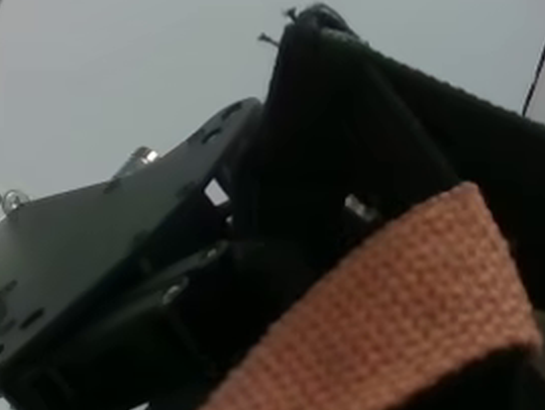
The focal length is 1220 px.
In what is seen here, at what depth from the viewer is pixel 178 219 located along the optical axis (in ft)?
0.75

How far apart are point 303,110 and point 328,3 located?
0.72 metres

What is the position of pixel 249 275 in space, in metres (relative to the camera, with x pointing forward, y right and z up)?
(0.205, -0.004, -0.012)

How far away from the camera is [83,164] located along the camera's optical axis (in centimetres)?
83.4

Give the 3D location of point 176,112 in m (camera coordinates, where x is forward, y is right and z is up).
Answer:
(0.851, -0.066, 0.064)

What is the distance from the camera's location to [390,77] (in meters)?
0.17

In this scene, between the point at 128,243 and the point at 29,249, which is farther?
the point at 29,249

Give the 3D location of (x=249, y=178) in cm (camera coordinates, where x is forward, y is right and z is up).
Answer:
(19.6, -0.4, 0.4)

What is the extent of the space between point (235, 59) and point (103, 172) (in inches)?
4.78

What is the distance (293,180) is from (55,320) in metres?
0.06

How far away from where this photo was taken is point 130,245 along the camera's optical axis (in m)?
0.23

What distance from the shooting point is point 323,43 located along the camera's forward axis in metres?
0.17

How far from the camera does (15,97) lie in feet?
2.67

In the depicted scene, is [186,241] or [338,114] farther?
[186,241]

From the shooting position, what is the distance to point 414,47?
35.70 inches

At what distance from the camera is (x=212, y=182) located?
0.763 feet

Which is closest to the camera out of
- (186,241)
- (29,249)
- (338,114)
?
(338,114)

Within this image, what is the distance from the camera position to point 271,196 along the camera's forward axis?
0.19 metres

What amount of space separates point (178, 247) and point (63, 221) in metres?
0.05

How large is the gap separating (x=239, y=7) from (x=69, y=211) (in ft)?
1.98

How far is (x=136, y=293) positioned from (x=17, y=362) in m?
0.03

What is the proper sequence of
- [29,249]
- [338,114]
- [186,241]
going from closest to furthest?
[338,114] < [186,241] < [29,249]
